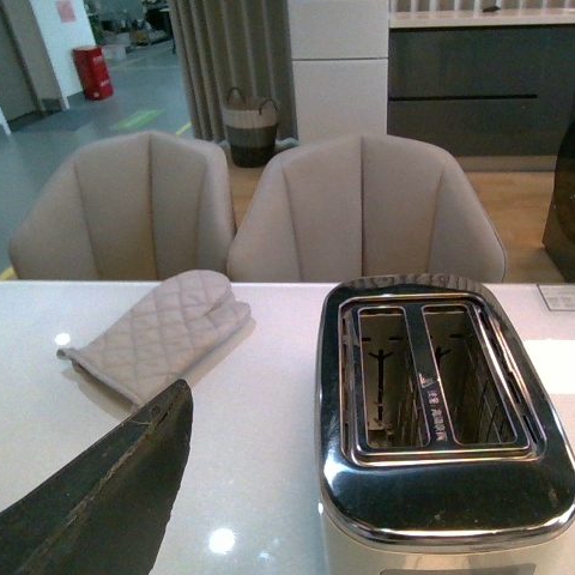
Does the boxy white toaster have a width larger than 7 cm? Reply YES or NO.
YES
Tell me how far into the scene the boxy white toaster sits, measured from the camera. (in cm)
roughly 25.0 cm
